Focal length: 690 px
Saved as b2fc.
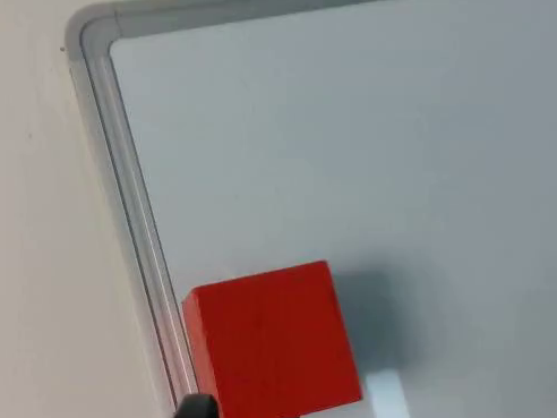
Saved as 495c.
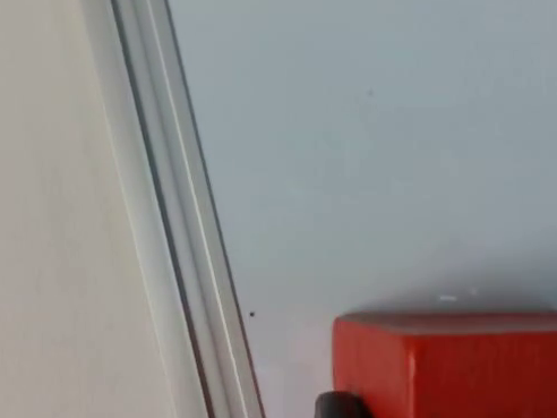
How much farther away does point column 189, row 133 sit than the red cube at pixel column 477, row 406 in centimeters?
Roughly 7.0 cm.
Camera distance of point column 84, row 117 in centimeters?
Roughly 15.6 cm.
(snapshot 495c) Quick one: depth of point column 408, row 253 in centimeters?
Roughly 16.3 cm.
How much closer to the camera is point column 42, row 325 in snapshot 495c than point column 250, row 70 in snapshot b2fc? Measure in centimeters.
19.0 cm.
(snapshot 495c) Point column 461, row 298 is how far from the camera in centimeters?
Roughly 16.4 cm.
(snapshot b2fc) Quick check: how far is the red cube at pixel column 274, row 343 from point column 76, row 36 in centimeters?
Roughly 17.6 cm.
